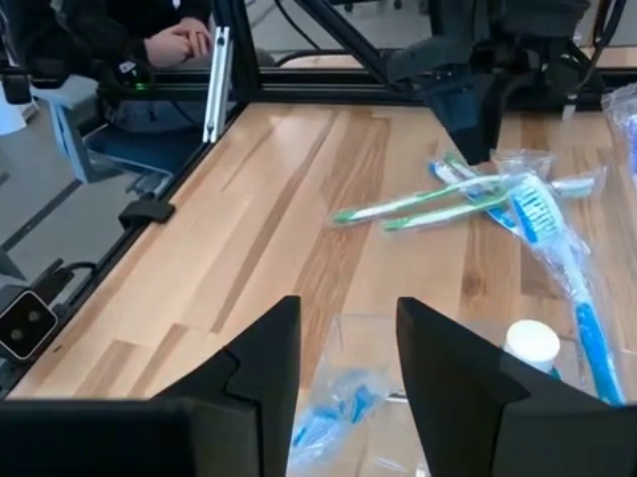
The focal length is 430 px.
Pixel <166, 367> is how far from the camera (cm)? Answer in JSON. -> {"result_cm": 32.6}
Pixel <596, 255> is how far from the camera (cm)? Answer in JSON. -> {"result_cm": 35.2}
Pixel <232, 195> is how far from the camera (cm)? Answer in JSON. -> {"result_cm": 47.3}
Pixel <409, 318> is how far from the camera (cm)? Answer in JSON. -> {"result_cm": 9.1}
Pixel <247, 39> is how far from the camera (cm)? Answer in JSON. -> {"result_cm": 57.1}
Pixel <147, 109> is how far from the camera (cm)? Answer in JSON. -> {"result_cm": 116.7}
